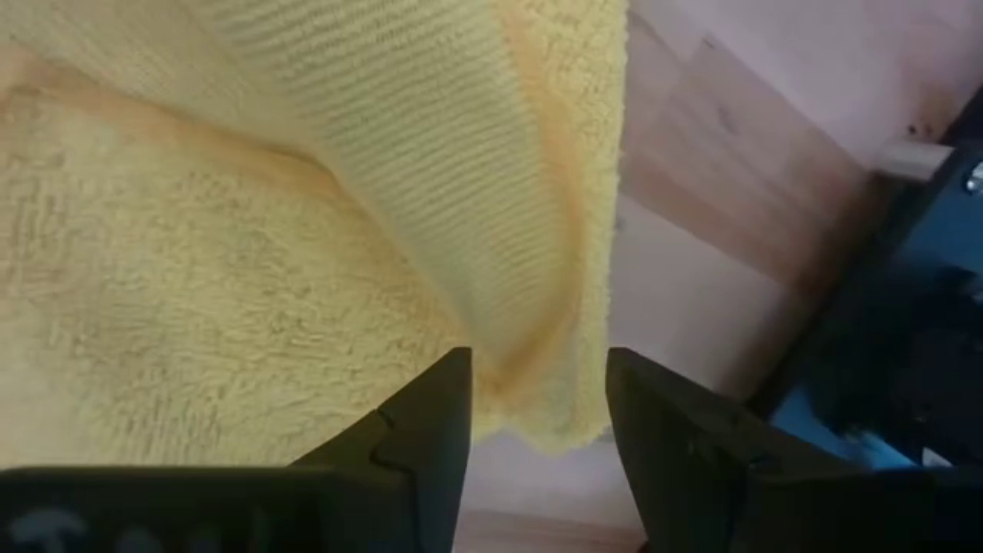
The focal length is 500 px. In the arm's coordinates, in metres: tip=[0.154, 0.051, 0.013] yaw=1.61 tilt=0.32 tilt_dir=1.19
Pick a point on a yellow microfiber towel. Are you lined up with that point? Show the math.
Yellow microfiber towel: at (309, 177)
Going straight down, the gripper lands at: (528, 341)
Gap right in the image ≈ -0.043 m
Gap up in the image ≈ 0.039 m
Image right, in the arm's axes = (cos(yaw), sin(yaw)) = (cos(1.61), sin(1.61)) = (-0.039, 0.999)
Image up, in the arm's axes = (-sin(yaw), cos(yaw)) = (-0.999, -0.039)
Move = gap right × image right + gap up × image up = -0.043 × (-0.039, 0.999) + 0.039 × (-0.999, -0.039) = (-0.037, -0.044) m
Goal = tip + move = (0.154, 0.051) + (-0.037, -0.044) = (0.117, 0.007) m
Length of the move = √((-0.037)² + (-0.044)²) = 0.057 m
Lined up (within 0.02 m)? 0.057 ≥ 0.02, so no
